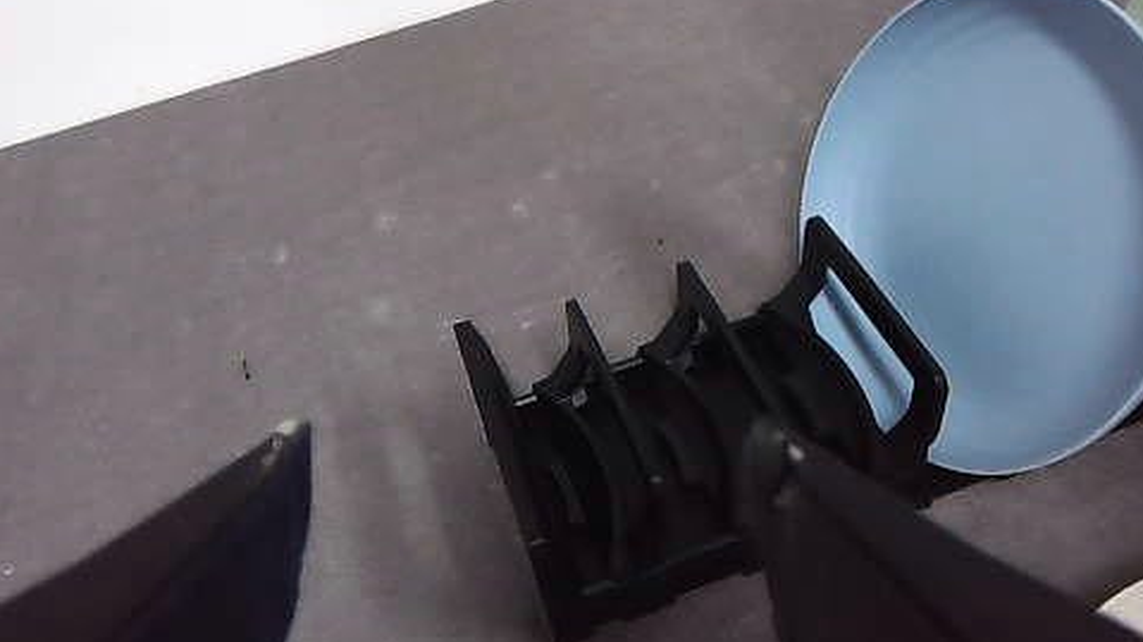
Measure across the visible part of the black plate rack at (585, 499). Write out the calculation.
Actual size ~ 17.7 cm
Edges: (507, 485), (923, 347)
Apparent size = sqrt((923 - 507)**2 + (485 - 347)**2) = 438 px
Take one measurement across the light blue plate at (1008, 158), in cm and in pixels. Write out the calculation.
Actual size ~ 18.9 cm
Edges: (914, 4), (1129, 411)
Apparent size = sqrt((1129 - 914)**2 + (411 - 4)**2) = 460 px
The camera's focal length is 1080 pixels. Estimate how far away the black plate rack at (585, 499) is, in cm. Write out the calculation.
Distance from the camera = focal length * actual size / apparent size = 1080 * 17.7 / 438 = 43.6 cm
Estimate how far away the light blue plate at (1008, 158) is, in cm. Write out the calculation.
Distance from the camera = focal length * actual size / apparent size = 1080 * 18.9 / 460 = 44.4 cm
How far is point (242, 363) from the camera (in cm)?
59.2
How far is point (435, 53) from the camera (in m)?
0.782
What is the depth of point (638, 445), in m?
0.425
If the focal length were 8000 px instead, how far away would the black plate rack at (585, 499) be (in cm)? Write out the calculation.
Distance from the camera = focal length * actual size / apparent size = 8000 * 17.7 / 438 = 323.3 cm
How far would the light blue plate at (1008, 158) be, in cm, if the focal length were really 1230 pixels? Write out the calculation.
Distance from the camera = focal length * actual size / apparent size = 1230 * 18.9 / 460 = 50.5 cm
